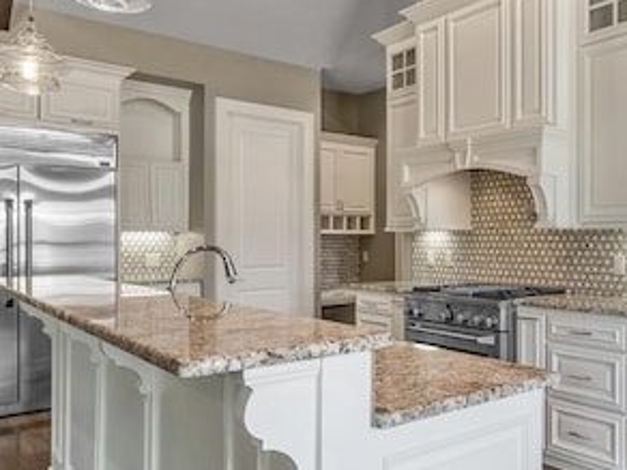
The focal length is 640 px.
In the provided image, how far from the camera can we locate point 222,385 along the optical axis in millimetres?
1656

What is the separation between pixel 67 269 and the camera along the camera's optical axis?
5.07 m

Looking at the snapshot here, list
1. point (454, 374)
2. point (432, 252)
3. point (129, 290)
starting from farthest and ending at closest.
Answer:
point (432, 252), point (129, 290), point (454, 374)

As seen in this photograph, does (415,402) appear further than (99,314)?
No

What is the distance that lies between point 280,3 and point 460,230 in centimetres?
249

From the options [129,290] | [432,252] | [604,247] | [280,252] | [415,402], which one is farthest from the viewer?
[280,252]

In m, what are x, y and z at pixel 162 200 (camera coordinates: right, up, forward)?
(-1.24, 0.29, 5.81)

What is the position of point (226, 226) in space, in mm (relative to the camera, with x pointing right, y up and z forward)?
(-710, 71, 5807)

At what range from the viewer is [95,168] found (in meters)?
5.16

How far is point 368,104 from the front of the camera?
7.29 meters

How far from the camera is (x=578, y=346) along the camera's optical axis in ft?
10.2

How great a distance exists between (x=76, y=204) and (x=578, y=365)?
12.3 ft

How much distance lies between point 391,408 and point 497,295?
2.64 m

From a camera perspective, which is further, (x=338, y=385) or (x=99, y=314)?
(x=99, y=314)

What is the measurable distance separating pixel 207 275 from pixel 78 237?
1.14 meters

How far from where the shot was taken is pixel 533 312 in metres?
3.35

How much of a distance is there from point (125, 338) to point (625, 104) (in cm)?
281

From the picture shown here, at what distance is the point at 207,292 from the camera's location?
229 inches

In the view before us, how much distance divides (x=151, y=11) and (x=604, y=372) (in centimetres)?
434

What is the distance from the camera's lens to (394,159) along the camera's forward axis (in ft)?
15.3

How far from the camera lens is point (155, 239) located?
603cm

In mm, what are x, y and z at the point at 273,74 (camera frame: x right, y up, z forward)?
(-320, 1481, 6078)

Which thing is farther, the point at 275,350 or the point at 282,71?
the point at 282,71
